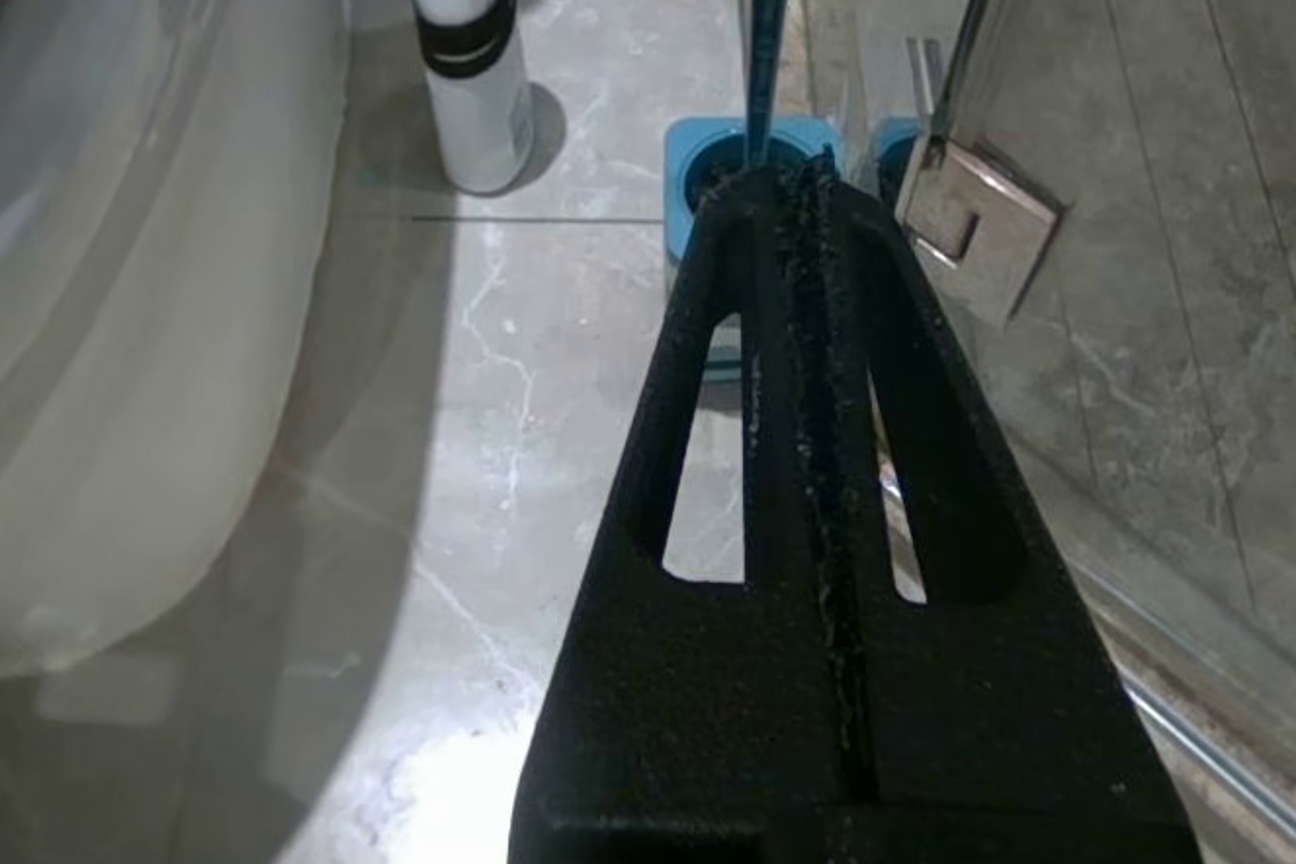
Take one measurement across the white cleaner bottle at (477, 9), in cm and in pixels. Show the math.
Real span ≈ 5.5 cm
Edges: (419, 18), (514, 4)
Span in the image = √((514 - 419)² + (18 - 4)²) = 96 px
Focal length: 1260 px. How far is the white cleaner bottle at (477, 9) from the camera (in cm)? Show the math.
Distance from the camera = focal length × real span / span in the image = 1260 × 5.5 / 96 = 72.2 cm
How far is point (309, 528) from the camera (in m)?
0.73
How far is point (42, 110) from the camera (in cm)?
38.8
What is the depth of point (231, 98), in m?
0.66
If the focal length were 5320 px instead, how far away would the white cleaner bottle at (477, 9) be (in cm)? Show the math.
Distance from the camera = focal length × real span / span in the image = 5320 × 5.5 / 96 = 304.8 cm
